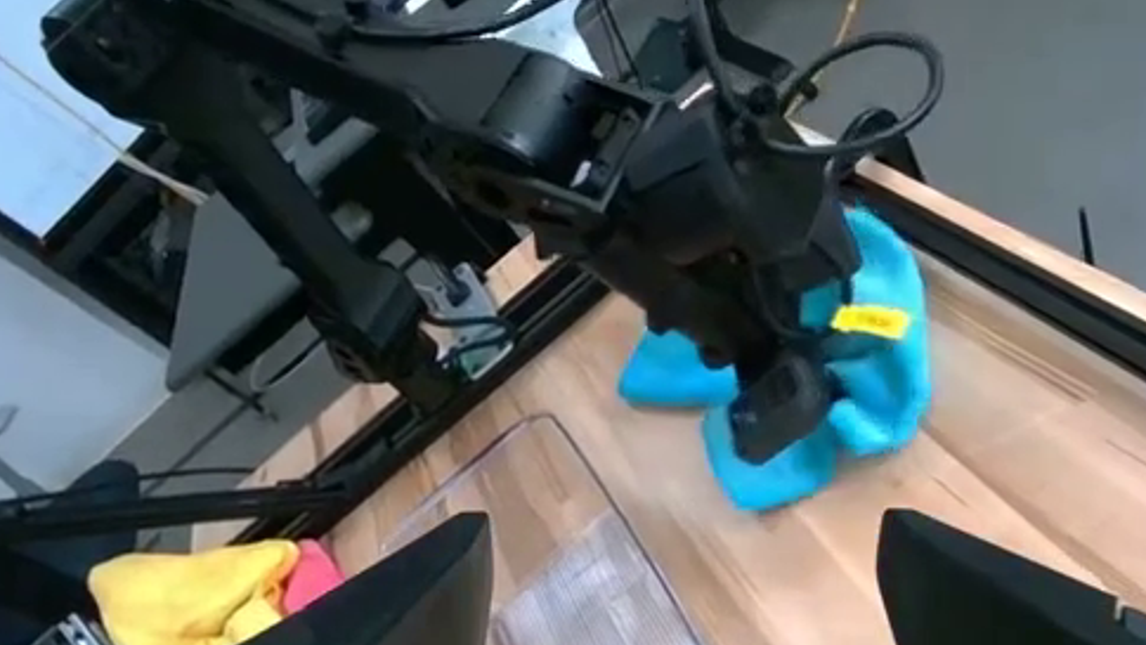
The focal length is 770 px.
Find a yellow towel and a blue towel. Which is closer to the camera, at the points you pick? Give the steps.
Yellow towel: pixel (187, 603), depth ≈ 66.5 cm
Blue towel: pixel (880, 367), depth ≈ 44.7 cm
Depths: 44.7 < 66.5
Closer: blue towel
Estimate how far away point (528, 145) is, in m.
0.344
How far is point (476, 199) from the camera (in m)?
0.366
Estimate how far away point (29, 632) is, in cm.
179.2
